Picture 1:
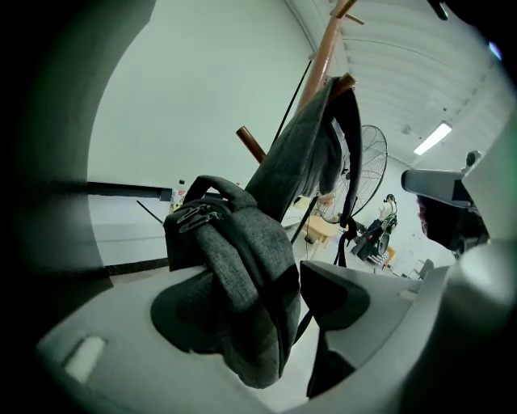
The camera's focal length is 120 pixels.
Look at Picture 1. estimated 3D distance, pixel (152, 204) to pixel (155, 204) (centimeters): 2.1
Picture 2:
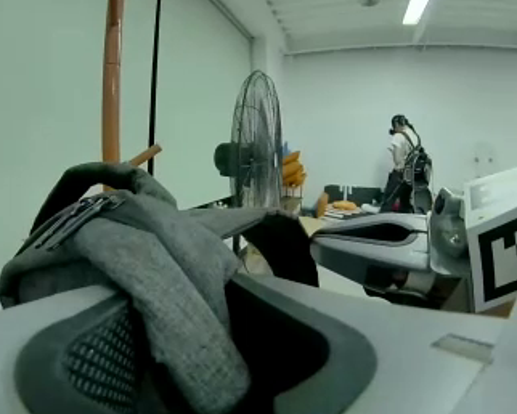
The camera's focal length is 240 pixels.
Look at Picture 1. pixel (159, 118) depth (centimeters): 45.2
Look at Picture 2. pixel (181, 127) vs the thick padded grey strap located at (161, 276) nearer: thick padded grey strap located at (161, 276)
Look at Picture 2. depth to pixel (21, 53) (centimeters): 51.8
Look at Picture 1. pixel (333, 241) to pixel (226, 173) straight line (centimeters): 259.2
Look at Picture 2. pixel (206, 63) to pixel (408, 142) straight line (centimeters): 232.4
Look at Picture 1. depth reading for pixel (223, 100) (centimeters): 63.7
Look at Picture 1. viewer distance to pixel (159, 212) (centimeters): 59.8
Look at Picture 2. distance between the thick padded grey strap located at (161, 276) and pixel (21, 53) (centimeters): 113.7
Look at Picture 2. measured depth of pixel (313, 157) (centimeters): 373.6
